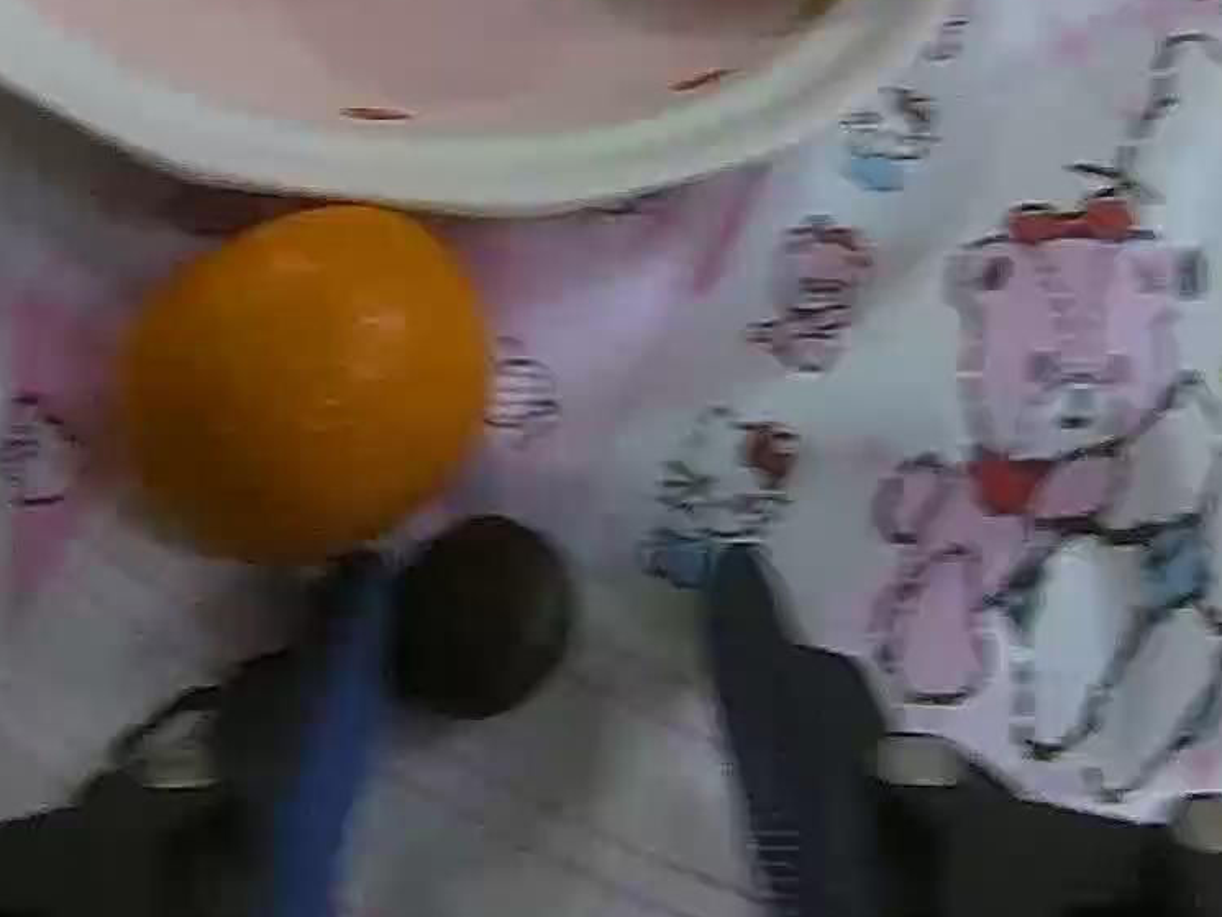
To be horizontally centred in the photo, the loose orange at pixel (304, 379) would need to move right.
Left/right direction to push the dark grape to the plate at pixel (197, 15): left.
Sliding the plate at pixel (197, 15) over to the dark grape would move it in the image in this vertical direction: down.
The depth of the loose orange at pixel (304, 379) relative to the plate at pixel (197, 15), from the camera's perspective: closer.
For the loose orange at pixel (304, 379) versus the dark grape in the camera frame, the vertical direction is up.
